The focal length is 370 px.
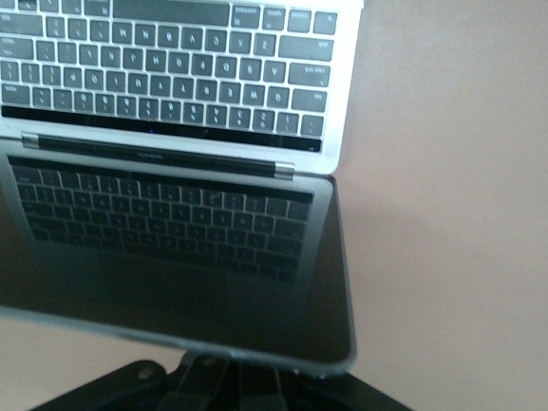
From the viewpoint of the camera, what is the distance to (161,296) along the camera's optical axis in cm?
12.2

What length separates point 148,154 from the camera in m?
0.302

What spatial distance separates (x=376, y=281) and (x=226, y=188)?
15.5 cm

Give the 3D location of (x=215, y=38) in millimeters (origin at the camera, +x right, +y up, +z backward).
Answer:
(-45, 128, -278)

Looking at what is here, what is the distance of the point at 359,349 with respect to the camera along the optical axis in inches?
12.89

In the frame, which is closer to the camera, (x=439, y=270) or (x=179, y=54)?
(x=179, y=54)

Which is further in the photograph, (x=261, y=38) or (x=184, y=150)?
(x=184, y=150)

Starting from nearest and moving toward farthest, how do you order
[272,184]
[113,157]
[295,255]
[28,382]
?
[295,255] → [272,184] → [113,157] → [28,382]

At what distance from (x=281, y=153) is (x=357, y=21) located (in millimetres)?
111

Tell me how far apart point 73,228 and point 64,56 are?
198 mm

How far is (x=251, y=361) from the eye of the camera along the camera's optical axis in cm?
10.1

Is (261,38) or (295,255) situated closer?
(295,255)

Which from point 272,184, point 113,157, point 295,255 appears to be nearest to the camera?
point 295,255

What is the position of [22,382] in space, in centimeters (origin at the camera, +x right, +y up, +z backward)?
(-26.1, -18.4, -37.6)

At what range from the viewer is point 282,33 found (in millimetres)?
273

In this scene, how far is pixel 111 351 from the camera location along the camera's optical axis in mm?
356

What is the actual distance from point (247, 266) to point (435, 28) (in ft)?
0.769

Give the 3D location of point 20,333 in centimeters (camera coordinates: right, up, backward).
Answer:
(-25.4, -12.9, -36.3)

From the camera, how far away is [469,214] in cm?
29.3

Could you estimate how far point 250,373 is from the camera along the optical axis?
0.112 meters

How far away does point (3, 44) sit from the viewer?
0.294 metres

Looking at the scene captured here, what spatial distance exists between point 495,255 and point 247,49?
0.256 meters

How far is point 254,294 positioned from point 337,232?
7.4 cm
